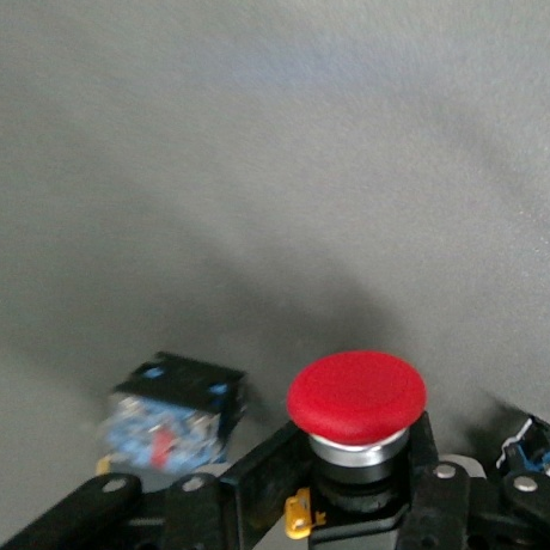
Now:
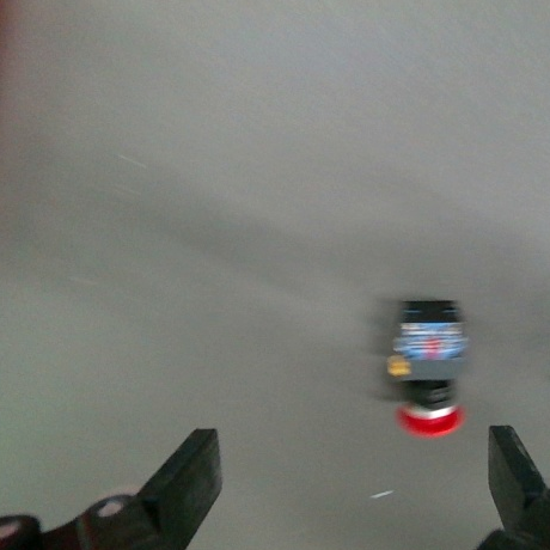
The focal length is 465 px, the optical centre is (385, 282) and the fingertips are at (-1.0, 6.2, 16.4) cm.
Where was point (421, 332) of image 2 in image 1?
[151, 417]
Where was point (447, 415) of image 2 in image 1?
out of view
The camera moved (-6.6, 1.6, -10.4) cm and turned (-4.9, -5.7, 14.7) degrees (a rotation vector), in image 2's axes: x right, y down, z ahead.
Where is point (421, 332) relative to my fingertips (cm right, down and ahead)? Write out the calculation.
Match in image 1: (151, 417)
Lens distortion: small
Without the rotation = (151, 417) rotated by (4.9, 5.7, -14.7) degrees = (245, 416)
Shift in x = 245 - 421 = -176 px
Pixels from centre = 245 - 385 = -140 px
Depth = (focal length · move right - pixels from centre · move ahead) / shift = (465 · (-6.6) - (-140) · (-10.4)) / (-176) = (-3069 - 1456) / (-176) = -4525 / (-176) = 25.7 cm
Right of the camera = (x - centre x) · depth / focal length = (421 - 385) · 25.7 / 465 = 2.0 cm
Down from the camera = (y - centre y) · depth / focal length = (332 - 282) · 25.7 / 465 = 2.8 cm
Offset = (right, down, depth) - fingertips = (2.0, 2.8, 25.7) - (-1.0, 6.2, 16.4) = (3.0, -3.4, 9.3) cm
Between the fingers? no
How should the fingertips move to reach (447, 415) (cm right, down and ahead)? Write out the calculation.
Match in image 1: out of view, so can't triangulate
Depth by eye ≈ 27.6 cm
Right of the camera = (x - centre x) · depth / focal length = (447 - 385) · 27.6 / 465 = 3.7 cm
Down from the camera = (y - centre y) · depth / focal length = (415 - 282) · 27.6 / 465 = 7.9 cm
Offset = (right, down, depth) - fingertips = (3.7, 7.9, 27.6) - (-1.0, 6.2, 16.4) = (4.7, 1.7, 11.2) cm
Between the fingers? no
